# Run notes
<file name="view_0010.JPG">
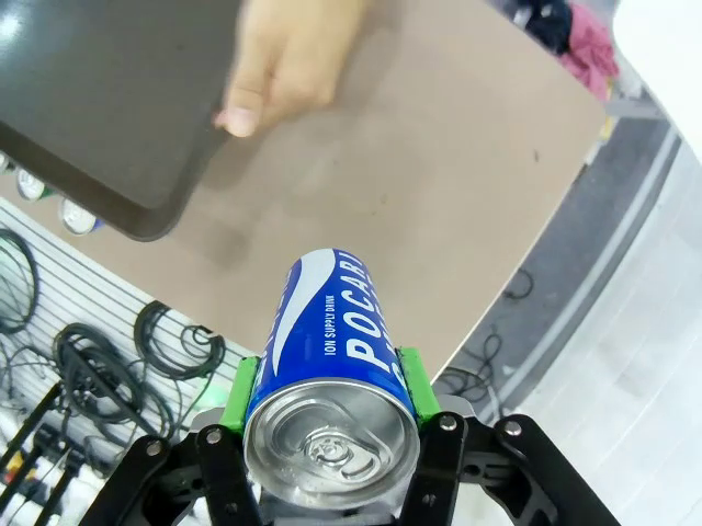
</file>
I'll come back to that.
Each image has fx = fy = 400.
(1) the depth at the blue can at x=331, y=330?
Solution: approx. 12.4 centimeters
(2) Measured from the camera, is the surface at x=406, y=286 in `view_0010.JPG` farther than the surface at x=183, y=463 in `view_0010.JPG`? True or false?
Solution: true
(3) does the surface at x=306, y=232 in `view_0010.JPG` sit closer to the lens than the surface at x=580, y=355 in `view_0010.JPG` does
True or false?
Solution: true
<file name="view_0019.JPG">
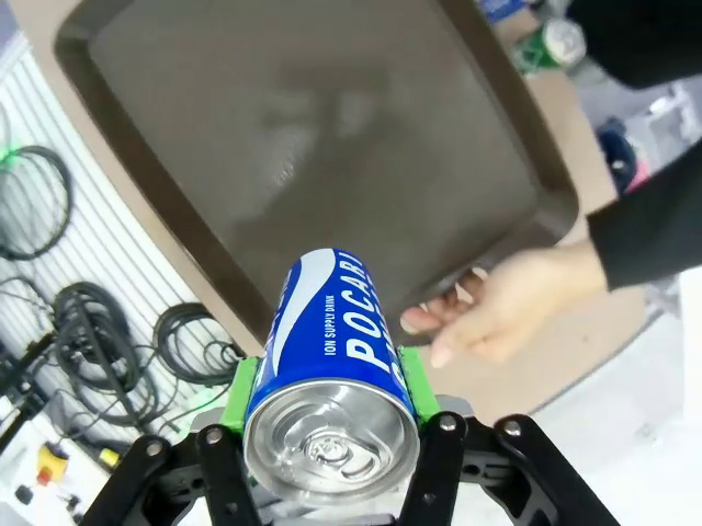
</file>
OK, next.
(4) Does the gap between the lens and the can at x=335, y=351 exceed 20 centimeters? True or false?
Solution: false
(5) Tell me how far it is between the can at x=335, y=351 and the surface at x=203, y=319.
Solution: approx. 62.8 centimeters
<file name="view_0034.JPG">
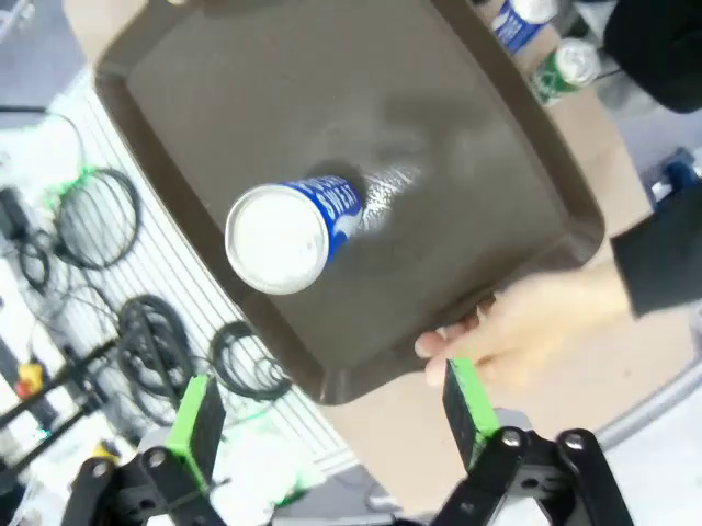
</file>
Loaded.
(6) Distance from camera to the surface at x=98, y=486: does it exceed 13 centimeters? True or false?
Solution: false
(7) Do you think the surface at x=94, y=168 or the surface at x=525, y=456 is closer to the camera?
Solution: the surface at x=525, y=456
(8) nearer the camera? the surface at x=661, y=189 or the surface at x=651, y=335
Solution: the surface at x=651, y=335
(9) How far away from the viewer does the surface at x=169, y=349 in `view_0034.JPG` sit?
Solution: approx. 77.2 centimeters
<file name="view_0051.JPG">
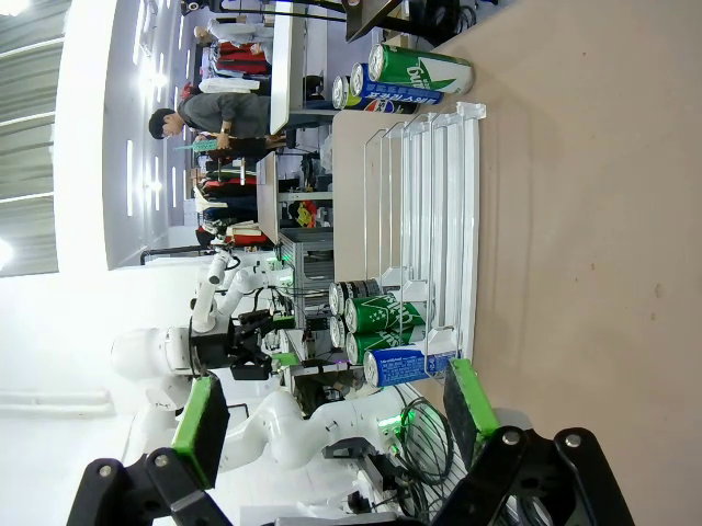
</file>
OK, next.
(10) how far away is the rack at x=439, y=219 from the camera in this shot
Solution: approx. 59.2 centimeters
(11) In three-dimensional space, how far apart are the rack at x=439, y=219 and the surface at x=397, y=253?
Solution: approx. 17.5 centimeters
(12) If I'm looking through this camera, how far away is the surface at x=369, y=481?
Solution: approx. 125.4 centimeters
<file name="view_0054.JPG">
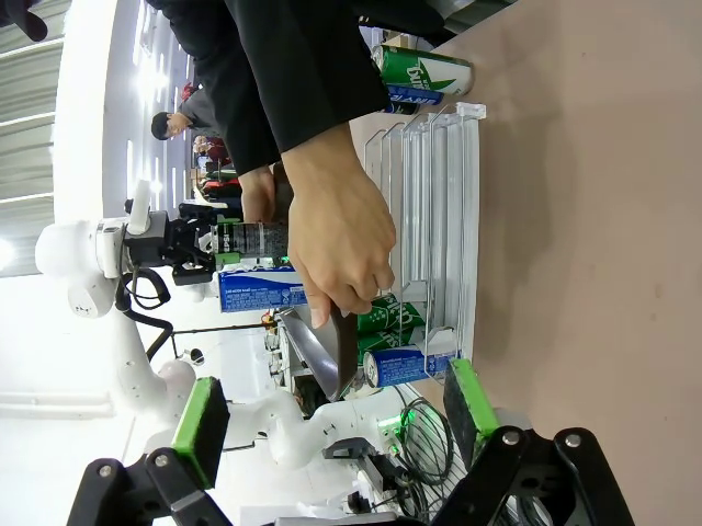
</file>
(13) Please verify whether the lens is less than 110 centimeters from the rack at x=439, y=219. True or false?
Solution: true
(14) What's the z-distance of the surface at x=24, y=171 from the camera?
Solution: approx. 285.2 centimeters
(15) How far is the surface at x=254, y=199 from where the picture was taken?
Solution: approx. 66.8 centimeters
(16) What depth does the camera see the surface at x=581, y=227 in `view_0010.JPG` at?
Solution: approx. 151.5 centimeters
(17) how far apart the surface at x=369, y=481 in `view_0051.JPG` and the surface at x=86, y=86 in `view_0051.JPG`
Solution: approx. 396.7 centimeters
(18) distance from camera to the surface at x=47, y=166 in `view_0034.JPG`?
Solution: approx. 63.8 centimeters
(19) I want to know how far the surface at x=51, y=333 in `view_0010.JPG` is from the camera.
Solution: approx. 68.7 centimeters
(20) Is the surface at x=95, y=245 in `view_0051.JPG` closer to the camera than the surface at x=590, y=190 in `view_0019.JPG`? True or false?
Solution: false
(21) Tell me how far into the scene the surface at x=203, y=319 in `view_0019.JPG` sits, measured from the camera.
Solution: approx. 68.0 centimeters
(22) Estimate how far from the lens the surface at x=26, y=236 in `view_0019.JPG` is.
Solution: approx. 59.9 centimeters
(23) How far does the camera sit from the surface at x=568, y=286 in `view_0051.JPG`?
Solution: approx. 36.6 centimeters
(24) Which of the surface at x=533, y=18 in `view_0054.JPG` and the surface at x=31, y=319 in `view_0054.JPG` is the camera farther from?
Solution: the surface at x=31, y=319 in `view_0054.JPG`
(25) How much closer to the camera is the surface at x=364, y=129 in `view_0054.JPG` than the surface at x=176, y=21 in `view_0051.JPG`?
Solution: 389.4 centimeters
